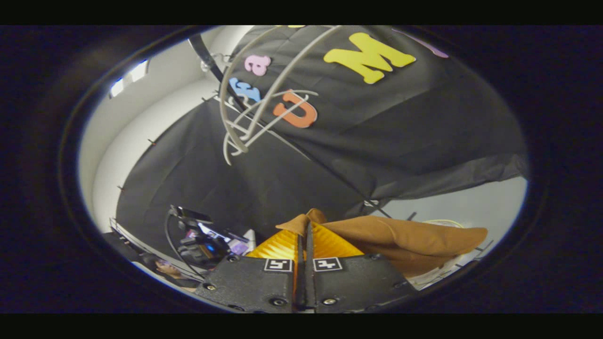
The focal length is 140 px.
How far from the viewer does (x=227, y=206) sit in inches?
50.41

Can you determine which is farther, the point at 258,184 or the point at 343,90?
the point at 258,184

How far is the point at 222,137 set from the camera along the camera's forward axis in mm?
1025

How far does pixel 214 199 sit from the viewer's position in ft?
4.102

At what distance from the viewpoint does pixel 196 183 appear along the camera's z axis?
3.989 feet

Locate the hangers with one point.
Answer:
(224, 103)

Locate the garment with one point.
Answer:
[405,239]

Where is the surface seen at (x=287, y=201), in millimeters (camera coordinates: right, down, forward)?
(-134, 212, 1295)

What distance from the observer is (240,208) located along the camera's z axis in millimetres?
1318

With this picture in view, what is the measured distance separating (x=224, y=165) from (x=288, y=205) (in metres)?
0.763

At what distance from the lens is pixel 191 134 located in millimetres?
1013

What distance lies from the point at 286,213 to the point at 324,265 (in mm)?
1341

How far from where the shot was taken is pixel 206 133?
1.064 m

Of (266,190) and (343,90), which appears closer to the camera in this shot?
(343,90)

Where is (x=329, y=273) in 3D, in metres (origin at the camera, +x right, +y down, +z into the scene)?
(0.014, 0.056, 0.058)

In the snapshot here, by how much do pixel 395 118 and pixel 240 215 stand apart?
61.02 inches

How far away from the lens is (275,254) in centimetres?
8.7

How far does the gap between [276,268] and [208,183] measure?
1.554 meters

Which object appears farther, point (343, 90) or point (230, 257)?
point (343, 90)
